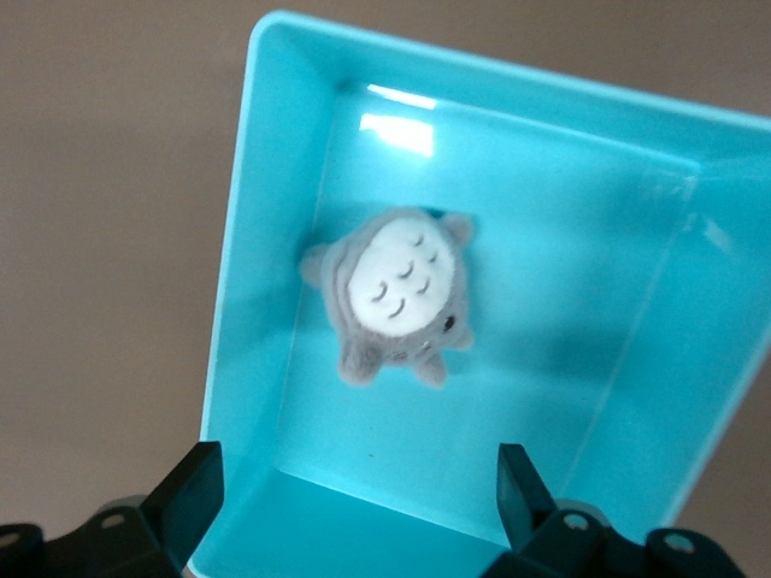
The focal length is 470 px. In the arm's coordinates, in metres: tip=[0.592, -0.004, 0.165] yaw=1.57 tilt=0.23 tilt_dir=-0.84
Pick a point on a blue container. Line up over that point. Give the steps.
Blue container: pixel (619, 204)
Where the gripper would land: (404, 357)
Gap right in the picture ≈ 0.124 m
Gap up in the picture ≈ 0.082 m
Picture right, in the arm's axes = (cos(yaw), sin(yaw)) = (cos(1.57), sin(1.57)) = (0.001, 1.000)
Picture up, in the arm's axes = (-sin(yaw), cos(yaw)) = (-1.000, 0.001)
Move = gap right × picture right + gap up × picture up = 0.124 × (0.001, 1.000) + 0.082 × (-1.000, 0.001) = (-0.082, 0.124) m
New position = tip + move = (0.592, -0.004) + (-0.082, 0.124) = (0.510, 0.120) m
Distance to move = √((-0.082)² + 0.124²) = 0.149 m
Lined up before the move (within 0.02 m)? 0.149 ≥ 0.02, so no
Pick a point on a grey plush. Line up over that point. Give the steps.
Grey plush: pixel (328, 267)
Where the gripper would land: (404, 357)
Gap right in the picture ≈ -0.042 m
Gap up in the picture ≈ 0.051 m
Picture right, in the arm's axes = (cos(yaw), sin(yaw)) = (cos(1.57), sin(1.57)) = (0.001, 1.000)
Picture up, in the arm's axes = (-sin(yaw), cos(yaw)) = (-1.000, 0.001)
Move = gap right × picture right + gap up × picture up = -0.042 × (0.001, 1.000) + 0.051 × (-1.000, 0.001) = (-0.051, -0.042) m
New position = tip + move = (0.592, -0.004) + (-0.051, -0.042) = (0.541, -0.046) m
Distance to move = √((-0.051)² + (-0.042)²) = 0.066 m
Lined up before the move (within 0.02 m)? 0.066 ≥ 0.02, so no
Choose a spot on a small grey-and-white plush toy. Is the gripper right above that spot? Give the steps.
Small grey-and-white plush toy: pixel (392, 277)
Where the gripper would land: (404, 357)
Gap right in the picture ≈ -0.005 m
Gap up in the picture ≈ 0.048 m
Picture right, in the arm's axes = (cos(yaw), sin(yaw)) = (cos(1.57), sin(1.57)) = (0.001, 1.000)
Picture up, in the arm's axes = (-sin(yaw), cos(yaw)) = (-1.000, 0.001)
Move = gap right × picture right + gap up × picture up = -0.005 × (0.001, 1.000) + 0.048 × (-1.000, 0.001) = (-0.048, -0.005) m
New position = tip + move = (0.592, -0.004) + (-0.048, -0.005) = (0.544, -0.009) m
Distance to move = √((-0.048)² + (-0.005)²) = 0.048 m
Lined up (within 0.02 m)? 0.048 ≥ 0.02, so no
